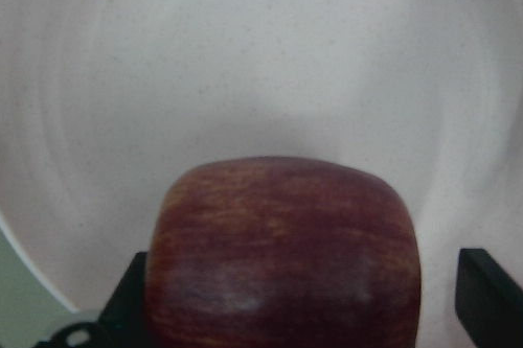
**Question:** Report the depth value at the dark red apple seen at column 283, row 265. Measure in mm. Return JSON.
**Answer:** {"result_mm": 104}

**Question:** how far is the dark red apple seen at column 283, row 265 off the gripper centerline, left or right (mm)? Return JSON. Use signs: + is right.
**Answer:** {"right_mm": -8}

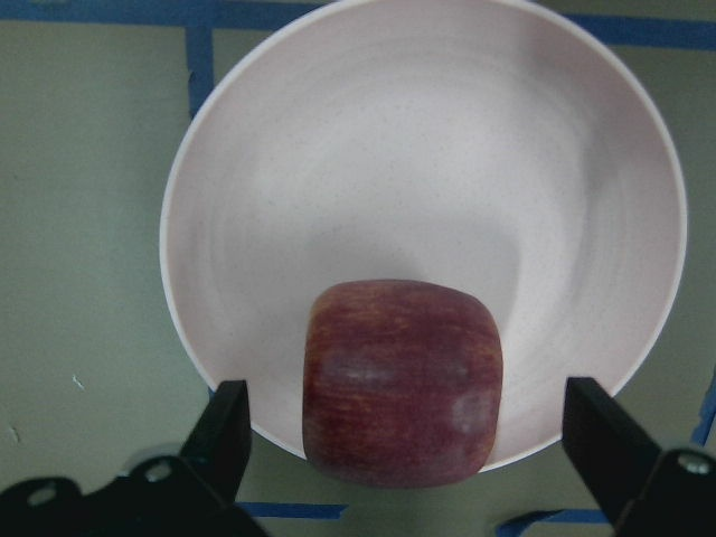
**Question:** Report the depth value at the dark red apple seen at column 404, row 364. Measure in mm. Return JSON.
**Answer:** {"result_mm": 159}

